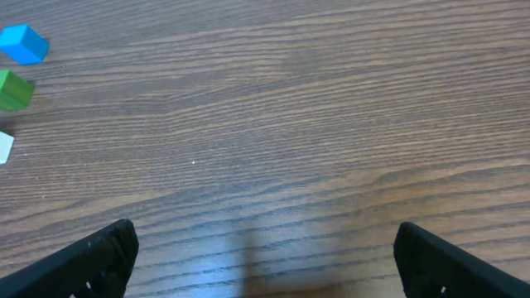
If a marble started at the green cube located at <15, 88> and rolled straight toward the right edge of the photo, would it cross the photo's centre line?
Answer:
yes
To bring the green cube located at <15, 88> and the gripper together by moving only the green cube located at <15, 88>, which way should it go in the camera view: left or right?
Answer:
right
